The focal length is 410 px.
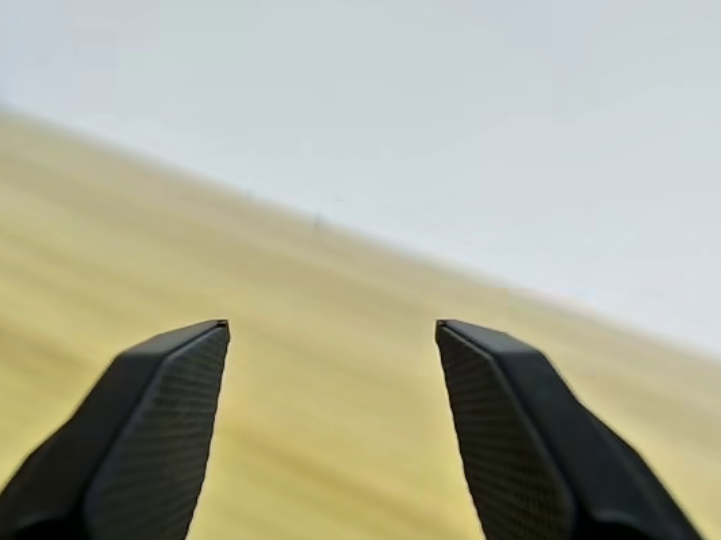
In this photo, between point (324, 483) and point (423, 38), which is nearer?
point (324, 483)

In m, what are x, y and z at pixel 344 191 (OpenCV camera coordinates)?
(-0.023, -0.110, 0.587)

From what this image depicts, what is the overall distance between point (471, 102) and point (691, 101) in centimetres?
22.8

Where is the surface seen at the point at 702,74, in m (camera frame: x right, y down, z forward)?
(0.359, -0.205, 0.466)

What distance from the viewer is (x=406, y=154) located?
21.89 inches

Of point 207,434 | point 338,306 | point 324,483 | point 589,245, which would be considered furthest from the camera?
point 589,245

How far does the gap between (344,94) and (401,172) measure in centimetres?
12.4

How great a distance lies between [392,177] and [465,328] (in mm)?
495

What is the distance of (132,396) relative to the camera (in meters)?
0.06

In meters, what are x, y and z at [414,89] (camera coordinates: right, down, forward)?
(0.066, -0.224, 0.532)

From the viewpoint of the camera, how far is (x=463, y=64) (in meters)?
0.51

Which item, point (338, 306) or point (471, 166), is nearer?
point (338, 306)

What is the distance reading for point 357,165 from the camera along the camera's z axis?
57.4cm

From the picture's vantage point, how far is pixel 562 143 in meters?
0.51

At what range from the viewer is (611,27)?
0.47 m

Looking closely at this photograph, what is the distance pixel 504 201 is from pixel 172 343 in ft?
1.72

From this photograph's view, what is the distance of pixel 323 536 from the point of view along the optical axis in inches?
7.22

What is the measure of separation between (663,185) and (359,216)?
14.19 inches

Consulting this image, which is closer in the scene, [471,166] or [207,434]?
[207,434]

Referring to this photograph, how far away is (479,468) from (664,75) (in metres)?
0.55

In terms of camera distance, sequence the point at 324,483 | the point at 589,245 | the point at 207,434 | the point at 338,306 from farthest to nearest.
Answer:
the point at 589,245 > the point at 338,306 > the point at 324,483 > the point at 207,434

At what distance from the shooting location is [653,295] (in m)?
0.54

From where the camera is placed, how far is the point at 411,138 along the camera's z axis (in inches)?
21.60
